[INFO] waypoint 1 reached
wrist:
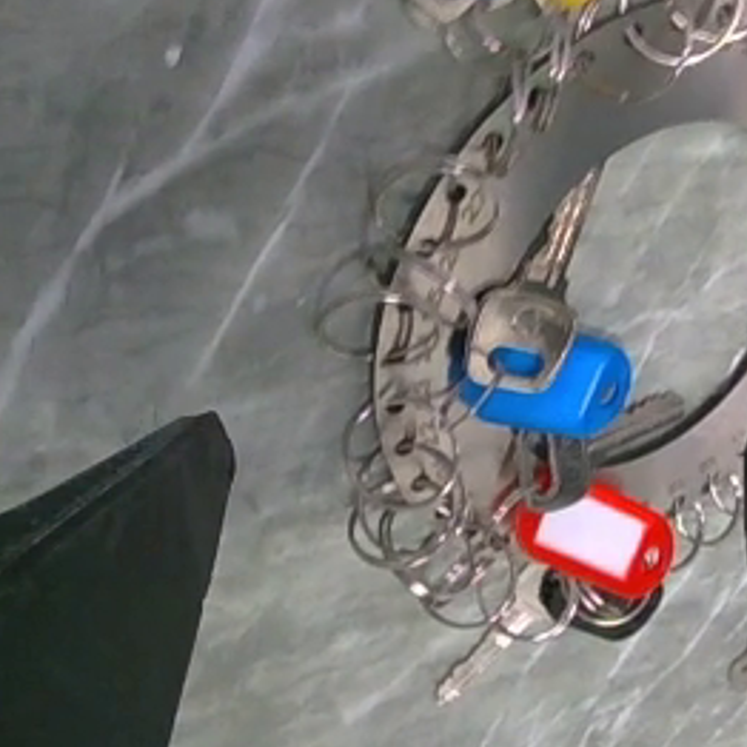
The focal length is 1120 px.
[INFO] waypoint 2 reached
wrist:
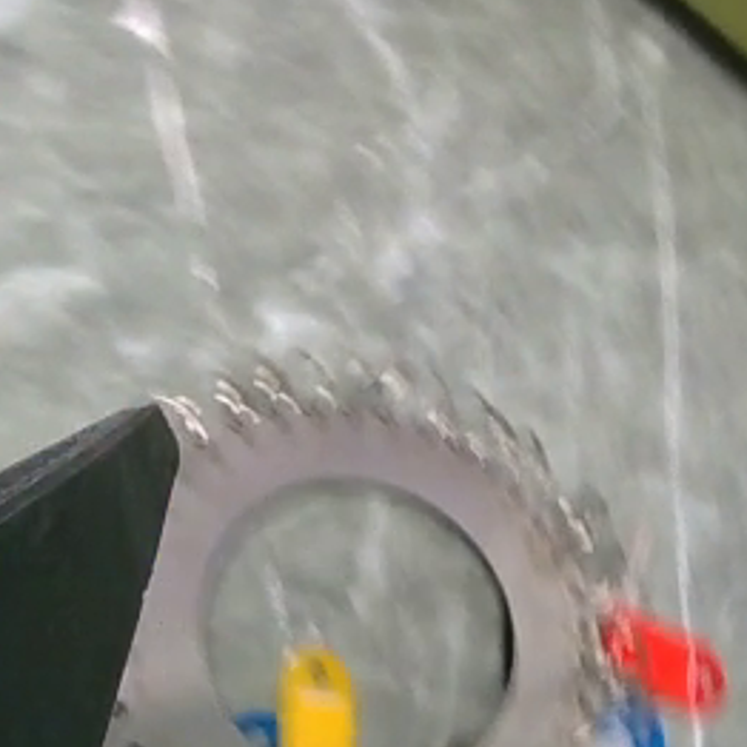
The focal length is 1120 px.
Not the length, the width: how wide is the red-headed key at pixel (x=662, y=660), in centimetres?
About 2.3 centimetres.
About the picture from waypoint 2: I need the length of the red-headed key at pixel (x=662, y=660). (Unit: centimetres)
Roughly 4.5 centimetres at its longest.
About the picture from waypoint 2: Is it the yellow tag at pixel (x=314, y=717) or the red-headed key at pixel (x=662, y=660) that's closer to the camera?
The yellow tag is nearer the lens.
